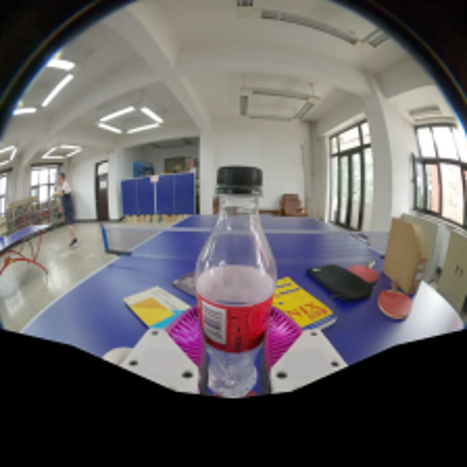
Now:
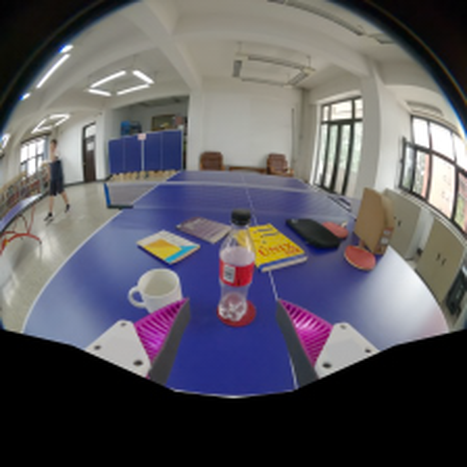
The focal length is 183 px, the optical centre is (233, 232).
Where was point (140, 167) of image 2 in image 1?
[153, 211]
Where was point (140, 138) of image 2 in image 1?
[153, 180]
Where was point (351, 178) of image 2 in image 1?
[366, 210]
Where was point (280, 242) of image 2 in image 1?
[301, 302]
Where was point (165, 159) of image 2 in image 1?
[178, 203]
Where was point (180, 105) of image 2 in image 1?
[191, 147]
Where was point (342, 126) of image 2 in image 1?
[352, 155]
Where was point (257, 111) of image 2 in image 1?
[267, 151]
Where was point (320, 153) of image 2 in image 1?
[332, 188]
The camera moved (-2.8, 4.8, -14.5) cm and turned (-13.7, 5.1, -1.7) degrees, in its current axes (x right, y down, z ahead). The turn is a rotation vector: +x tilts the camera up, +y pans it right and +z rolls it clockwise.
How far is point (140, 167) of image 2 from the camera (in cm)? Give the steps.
Match in image 1: (153, 211)
Lens distortion: too large to triangulate
Estimated depth ≈ 554.8 cm
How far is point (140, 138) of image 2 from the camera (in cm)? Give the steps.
Match in image 1: (153, 180)
Lens distortion: too large to triangulate
Estimated depth ≈ 505.0 cm
